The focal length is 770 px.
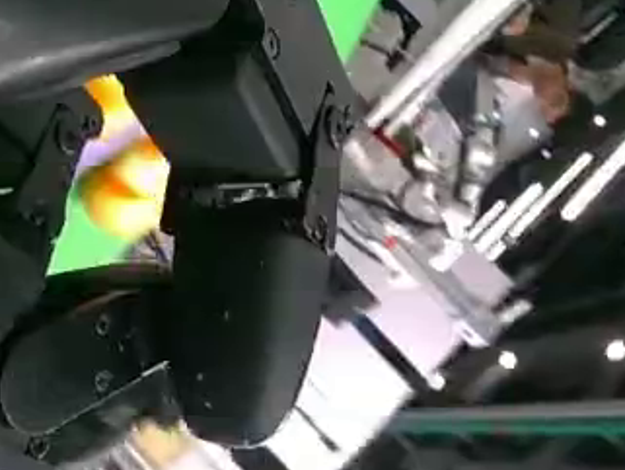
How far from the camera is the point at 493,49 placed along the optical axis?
2.984 meters

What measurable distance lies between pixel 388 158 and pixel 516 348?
340.9 centimetres

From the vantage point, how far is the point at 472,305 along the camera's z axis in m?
2.766

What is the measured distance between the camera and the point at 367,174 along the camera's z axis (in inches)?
114.81

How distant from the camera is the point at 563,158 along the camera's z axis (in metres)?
6.240

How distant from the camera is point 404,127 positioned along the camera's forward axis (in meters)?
3.041

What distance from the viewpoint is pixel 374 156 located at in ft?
9.627

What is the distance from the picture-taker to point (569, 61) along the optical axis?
3070 millimetres

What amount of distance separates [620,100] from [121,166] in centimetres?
640.1

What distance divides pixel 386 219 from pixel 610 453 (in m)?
2.366

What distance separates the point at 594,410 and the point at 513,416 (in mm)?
681

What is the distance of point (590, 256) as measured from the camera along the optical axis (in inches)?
243.20

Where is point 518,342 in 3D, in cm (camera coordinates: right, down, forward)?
(153.9, 80.8, 593.1)

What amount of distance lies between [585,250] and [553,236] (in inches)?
10.22

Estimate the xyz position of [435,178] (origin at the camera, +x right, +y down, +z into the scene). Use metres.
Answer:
(0.458, -0.215, 2.964)

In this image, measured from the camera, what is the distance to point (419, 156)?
309.7 centimetres

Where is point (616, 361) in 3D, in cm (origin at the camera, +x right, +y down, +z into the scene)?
(186.8, 78.6, 491.5)

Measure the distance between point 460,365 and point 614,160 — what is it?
1.999 meters
